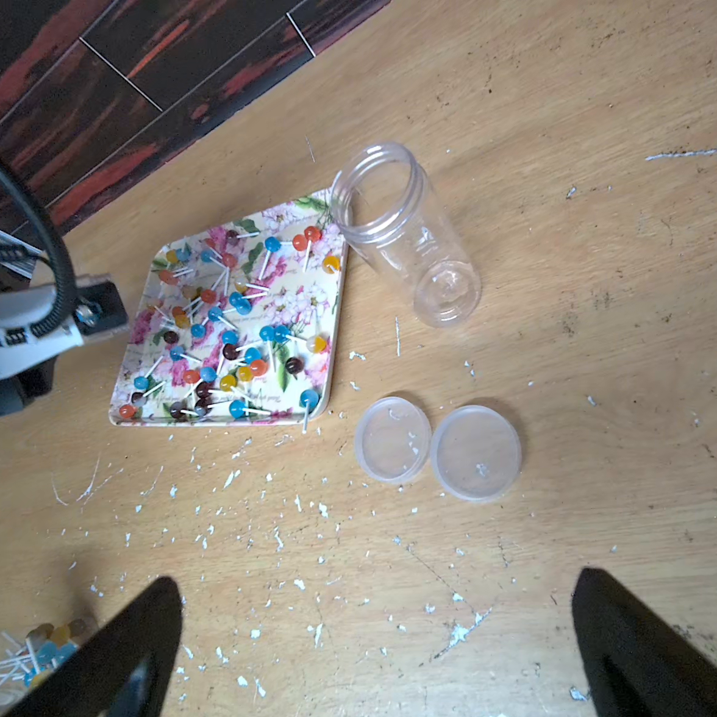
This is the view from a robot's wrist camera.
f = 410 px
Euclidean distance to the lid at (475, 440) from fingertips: 18 centimeters
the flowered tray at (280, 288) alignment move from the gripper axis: left by 9 centimeters, down by 3 centimeters
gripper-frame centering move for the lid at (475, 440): right by 6 centimeters, down by 7 centimeters
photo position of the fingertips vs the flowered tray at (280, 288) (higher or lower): lower
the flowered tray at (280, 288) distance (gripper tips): 33 centimeters
